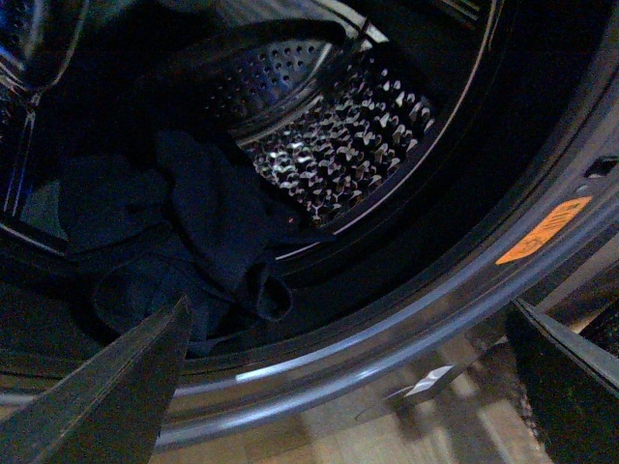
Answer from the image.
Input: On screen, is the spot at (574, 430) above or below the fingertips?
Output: In the picture, the spot at (574, 430) is below the fingertips.
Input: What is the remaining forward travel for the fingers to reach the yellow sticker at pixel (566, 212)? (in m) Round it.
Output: Something like 0.14 meters.
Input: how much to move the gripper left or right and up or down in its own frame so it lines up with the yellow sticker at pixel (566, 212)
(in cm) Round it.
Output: You'd move 16 centimeters right and 4 centimeters down.
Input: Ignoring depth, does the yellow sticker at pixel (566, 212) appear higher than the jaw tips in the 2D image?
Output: Yes.
